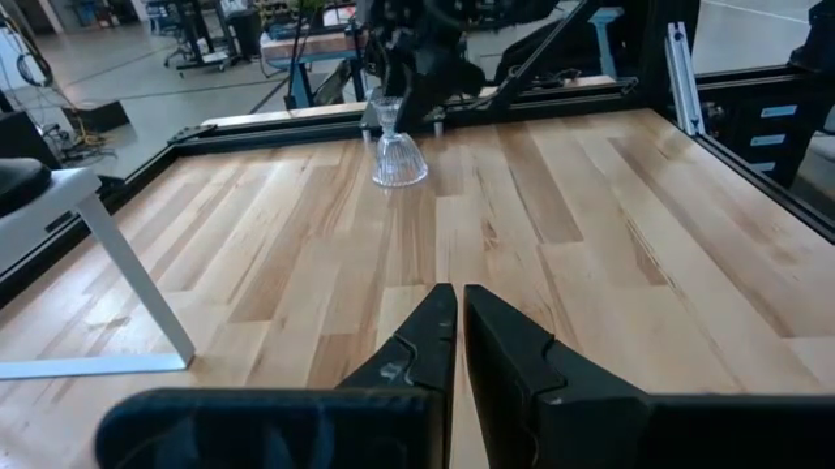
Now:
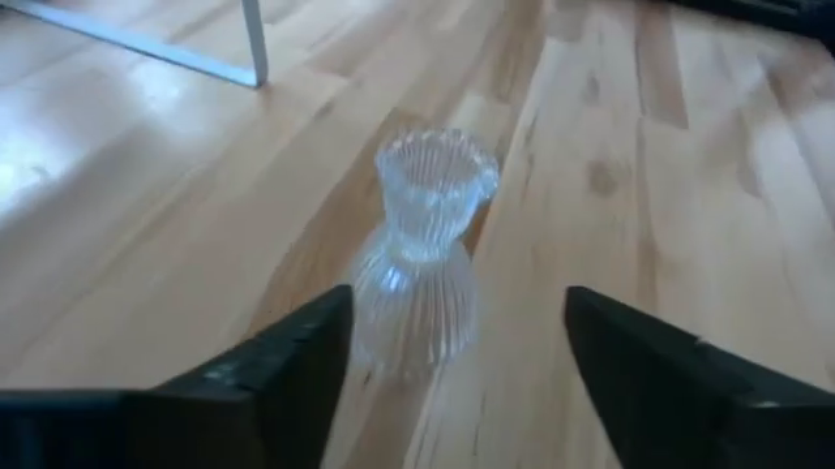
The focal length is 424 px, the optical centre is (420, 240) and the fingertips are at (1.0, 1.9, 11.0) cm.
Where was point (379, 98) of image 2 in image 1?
[304, 331]
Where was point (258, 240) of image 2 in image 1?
out of view
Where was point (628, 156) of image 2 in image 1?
[541, 292]
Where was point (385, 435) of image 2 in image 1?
out of view
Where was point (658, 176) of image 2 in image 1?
[574, 301]
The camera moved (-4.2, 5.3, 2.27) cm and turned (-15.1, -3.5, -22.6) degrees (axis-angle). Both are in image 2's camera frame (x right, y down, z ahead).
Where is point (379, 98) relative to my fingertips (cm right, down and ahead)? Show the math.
Match in image 1: (304, 331)
Lens distortion: small
Without the rotation = (304, 331) rotated by (15.1, 3.5, 22.6) degrees = (328, 175)
Parallax in y = 175 - 98 = 77 px
Pixels from centre = 175 - 240 = -65 px
Depth = (focal length × move down - pixels from centre × move ahead) / parallax = (424 × 5.3 - (-65) × 2.27) / 77 = (2247.2 - (-147.55)) / 77 = 2394.75 / 77 = 31.1 cm
Right of the camera = (x - centre x) × depth / focal length = (379 - 420) × 31.1 / 424 = -3.0 cm
Down from the camera = (y - centre y) × depth / focal length = (98 - 240) × 31.1 / 424 = -10.4 cm
From the fingertips = (right, down, depth) - fingertips = (-3.0, -10.4, 31.1) - (1.0, 1.9, 11.0) = (-4.0, -12.3, 20.1) cm
Between the fingers? no
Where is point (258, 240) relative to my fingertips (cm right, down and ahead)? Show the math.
Match in image 1: out of view, so can't triangulate
Estimated depth ≈ 21.5 cm
Right of the camera = (x - centre x) × depth / focal length = (258 - 420) × 21.5 / 424 = -8.2 cm
Down from the camera = (y - centre y) × depth / focal length = (240 - 240) × 21.5 / 424 = 0.0 cm
From the fingertips = (right, down, depth) - fingertips = (-8.2, 0.0, 21.5) - (1.0, 1.9, 11.0) = (-9.2, -1.9, 10.5) cm
Between the fingers? no
